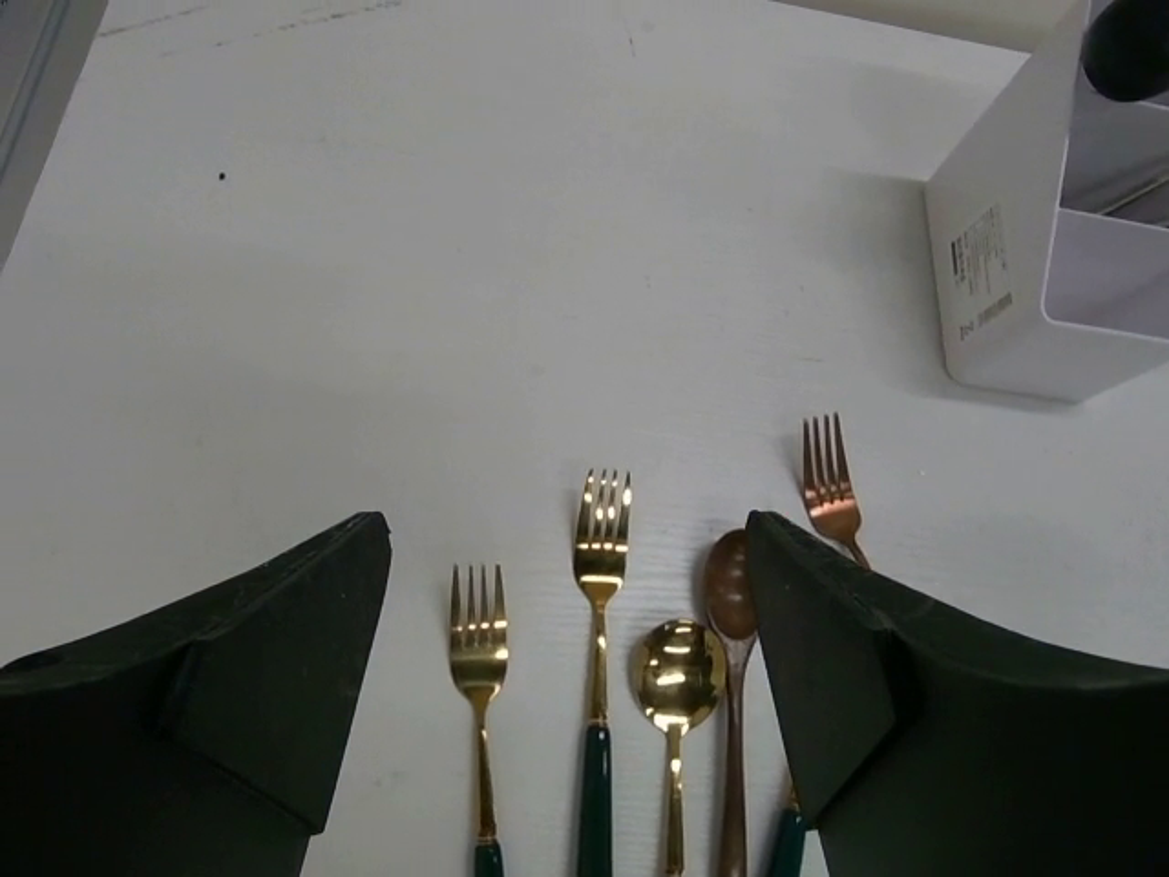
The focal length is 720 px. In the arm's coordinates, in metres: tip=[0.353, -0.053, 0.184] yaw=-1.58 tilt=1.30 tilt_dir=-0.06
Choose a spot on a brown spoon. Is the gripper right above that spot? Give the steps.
Brown spoon: at (724, 580)
Going straight down, the gripper lands at: (508, 642)
Offset right in the picture ≈ 0.095 m
Offset up in the picture ≈ 0.027 m
Picture right, in the arm's axes = (cos(yaw), sin(yaw)) = (cos(-1.58), sin(-1.58)) = (-0.009, -1.000)
Picture up, in the arm's axes = (-sin(yaw), cos(yaw)) = (1.000, -0.009)
Move = offset right × picture right + offset up × picture up = 0.095 × (-0.009, -1.000) + 0.027 × (1.000, -0.009) = (0.026, -0.095) m
New position = tip + move = (0.353, -0.053) + (0.026, -0.095) = (0.379, -0.148) m
Length of the move = √(0.026² + (-0.095)²) = 0.098 m
Lined up (within 0.02 m)? 0.098 ≥ 0.02, so no
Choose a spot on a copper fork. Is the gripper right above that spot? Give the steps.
Copper fork: at (830, 501)
Going straight down, the gripper lands at: (508, 642)
Offset right in the picture ≈ 0.154 m
Offset up in the picture ≈ 0.069 m
Picture right, in the arm's axes = (cos(yaw), sin(yaw)) = (cos(-1.58), sin(-1.58)) = (-0.009, -1.000)
Picture up, in the arm's axes = (-sin(yaw), cos(yaw)) = (1.000, -0.009)
Move = offset right × picture right + offset up × picture up = 0.154 × (-0.009, -1.000) + 0.069 × (1.000, -0.009) = (0.068, -0.155) m
New position = tip + move = (0.353, -0.053) + (0.068, -0.155) = (0.421, -0.208) m
Length of the move = √(0.068² + (-0.155)²) = 0.169 m
Lined up (within 0.02 m)? 0.169 ≥ 0.02, so no
